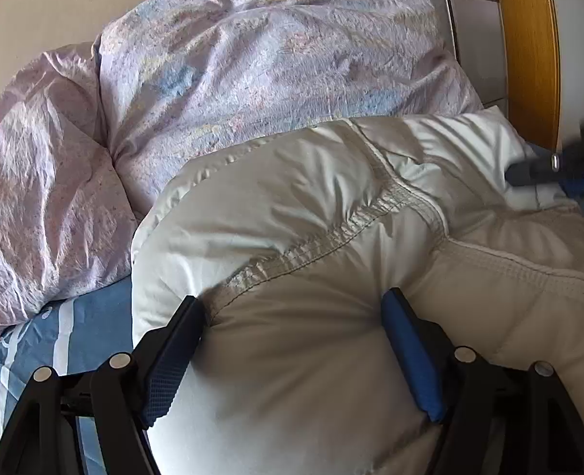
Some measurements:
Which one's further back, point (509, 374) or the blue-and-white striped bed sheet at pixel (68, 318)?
The blue-and-white striped bed sheet at pixel (68, 318).
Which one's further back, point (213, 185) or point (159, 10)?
Point (159, 10).
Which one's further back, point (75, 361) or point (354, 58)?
Point (354, 58).
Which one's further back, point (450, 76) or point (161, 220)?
Point (450, 76).
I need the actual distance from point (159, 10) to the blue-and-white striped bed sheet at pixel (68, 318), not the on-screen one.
16.3in.
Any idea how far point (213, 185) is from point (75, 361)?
10.4in.
